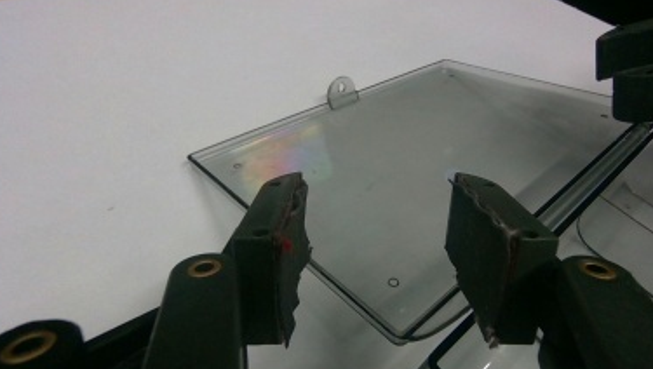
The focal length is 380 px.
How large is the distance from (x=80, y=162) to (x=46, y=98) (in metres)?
0.05

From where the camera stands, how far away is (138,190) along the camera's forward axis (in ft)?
0.52

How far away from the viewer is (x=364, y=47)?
265 millimetres

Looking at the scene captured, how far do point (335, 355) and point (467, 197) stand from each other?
7.4 centimetres

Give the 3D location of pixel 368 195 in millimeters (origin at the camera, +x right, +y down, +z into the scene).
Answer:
(19, 5, 172)

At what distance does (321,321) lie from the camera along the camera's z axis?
0.13 m

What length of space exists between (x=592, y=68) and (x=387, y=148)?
21.7 centimetres

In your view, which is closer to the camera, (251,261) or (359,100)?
(251,261)

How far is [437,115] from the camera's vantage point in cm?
22.0

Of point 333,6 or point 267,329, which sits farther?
point 333,6

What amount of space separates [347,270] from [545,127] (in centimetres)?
16.5

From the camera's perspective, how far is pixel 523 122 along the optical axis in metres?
0.23

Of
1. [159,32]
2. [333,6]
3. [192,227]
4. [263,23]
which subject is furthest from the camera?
[333,6]

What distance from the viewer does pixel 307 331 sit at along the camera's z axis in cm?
12.7

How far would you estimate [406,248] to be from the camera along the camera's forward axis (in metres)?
0.15

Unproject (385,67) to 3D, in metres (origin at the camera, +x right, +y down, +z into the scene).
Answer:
(0.039, -0.078, 0.250)

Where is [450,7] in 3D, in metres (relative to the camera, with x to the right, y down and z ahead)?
(0.111, -0.158, 0.335)

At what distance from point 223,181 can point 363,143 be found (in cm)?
7.2

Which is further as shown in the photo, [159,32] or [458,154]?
[159,32]

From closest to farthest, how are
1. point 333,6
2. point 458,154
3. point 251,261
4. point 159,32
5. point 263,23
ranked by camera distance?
point 251,261 → point 458,154 → point 159,32 → point 263,23 → point 333,6

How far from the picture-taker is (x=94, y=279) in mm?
132

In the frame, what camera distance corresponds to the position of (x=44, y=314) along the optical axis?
0.402 ft

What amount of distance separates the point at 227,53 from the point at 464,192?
20.0cm
